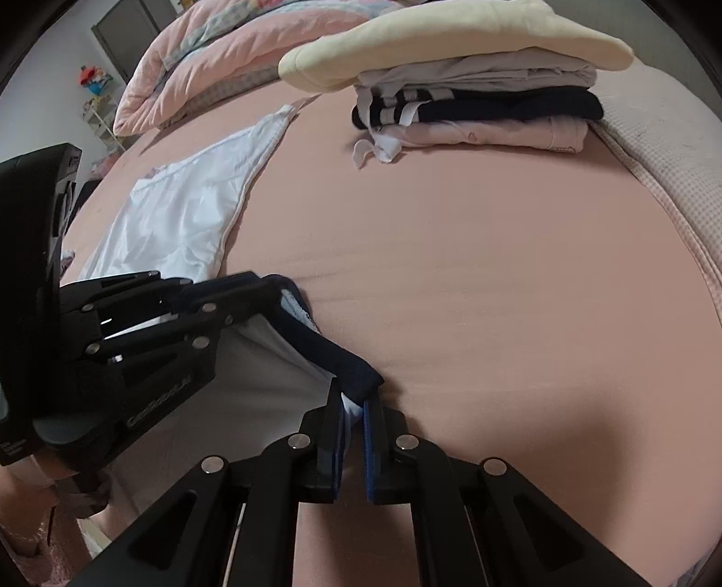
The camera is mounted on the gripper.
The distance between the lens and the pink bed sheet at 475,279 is 15.7 cm.
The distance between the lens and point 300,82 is 18.9 cm.
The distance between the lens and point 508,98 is 16.4 cm.
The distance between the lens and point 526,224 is 16.7 cm.
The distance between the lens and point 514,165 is 19.7 cm.
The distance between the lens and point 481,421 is 11.9 cm.
